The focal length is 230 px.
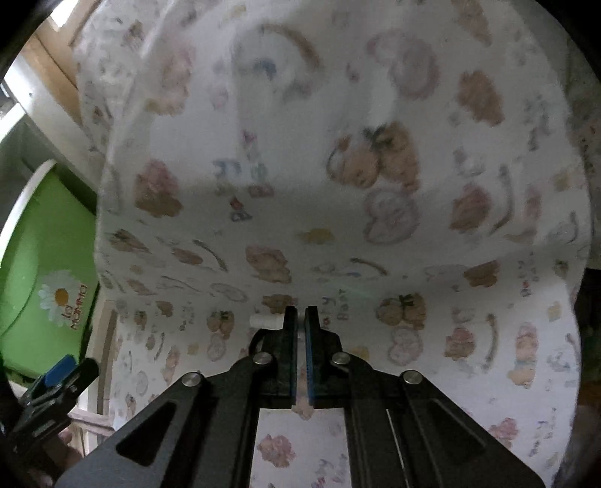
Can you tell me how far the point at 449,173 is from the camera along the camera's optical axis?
0.08 metres

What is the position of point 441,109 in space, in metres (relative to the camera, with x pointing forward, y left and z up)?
(0.071, -0.061, 0.061)

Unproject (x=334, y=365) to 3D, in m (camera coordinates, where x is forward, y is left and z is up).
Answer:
(0.075, -0.012, -0.040)

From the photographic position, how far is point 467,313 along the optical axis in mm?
129

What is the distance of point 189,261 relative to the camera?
0.480 feet

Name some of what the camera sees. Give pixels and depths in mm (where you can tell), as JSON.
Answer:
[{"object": "printed sheet", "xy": [338, 225], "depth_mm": 97}, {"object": "green bin", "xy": [45, 270]}, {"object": "small white scrap", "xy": [265, 321], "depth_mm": 135}]

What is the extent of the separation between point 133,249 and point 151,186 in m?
0.08

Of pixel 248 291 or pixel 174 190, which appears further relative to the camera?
pixel 248 291

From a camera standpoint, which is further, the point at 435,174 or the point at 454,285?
the point at 454,285

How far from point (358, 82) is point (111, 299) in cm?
36.2

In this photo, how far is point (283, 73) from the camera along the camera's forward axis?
0.236ft

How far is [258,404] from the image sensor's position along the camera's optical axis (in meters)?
0.07

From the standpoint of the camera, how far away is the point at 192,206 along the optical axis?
0.10 m

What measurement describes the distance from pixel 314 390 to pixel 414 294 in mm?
118

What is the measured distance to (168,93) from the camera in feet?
0.26

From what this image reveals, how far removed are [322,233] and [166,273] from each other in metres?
0.14

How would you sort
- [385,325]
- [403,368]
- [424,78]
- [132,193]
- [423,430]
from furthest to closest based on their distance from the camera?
1. [385,325]
2. [403,368]
3. [132,193]
4. [424,78]
5. [423,430]

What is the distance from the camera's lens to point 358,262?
0.12 metres
